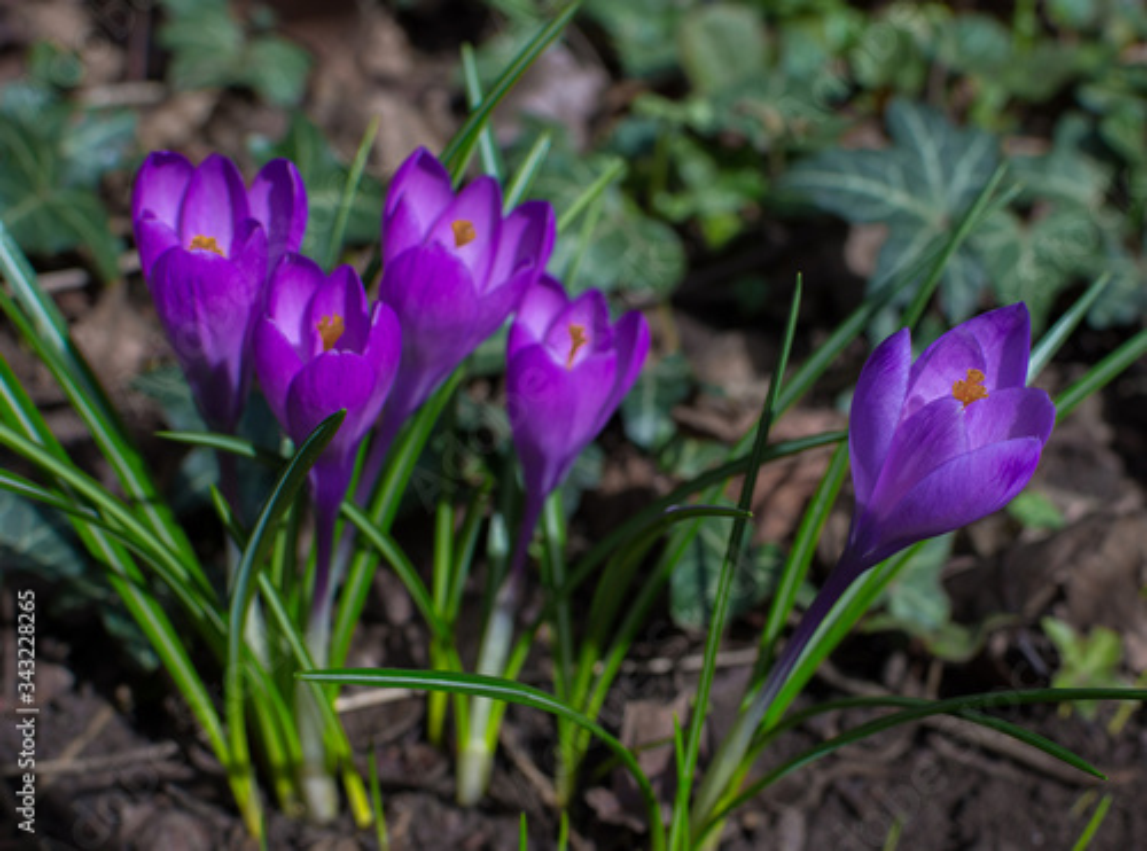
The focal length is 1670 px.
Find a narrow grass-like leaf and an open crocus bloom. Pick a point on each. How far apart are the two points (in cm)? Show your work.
Narrow grass-like leaf: pixel (246, 590), depth: about 32.7 cm
Open crocus bloom: pixel (450, 271), depth: about 31.3 cm
Difference in the image plane: about 7.4 cm
Depth difference = 32.7 - 31.3 = 1.4 cm
Total distance = sqrt(difference in the image plane^2 + depth difference^2) = sqrt(7.4^2 + 1.4^2) = 7.5 cm
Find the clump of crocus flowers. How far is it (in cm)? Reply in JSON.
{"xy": [381, 338], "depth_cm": 30.2}
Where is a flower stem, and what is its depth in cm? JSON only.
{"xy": [494, 668], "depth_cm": 38.0}
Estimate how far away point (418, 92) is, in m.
0.667
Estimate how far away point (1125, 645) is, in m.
0.459
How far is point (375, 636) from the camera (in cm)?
43.8
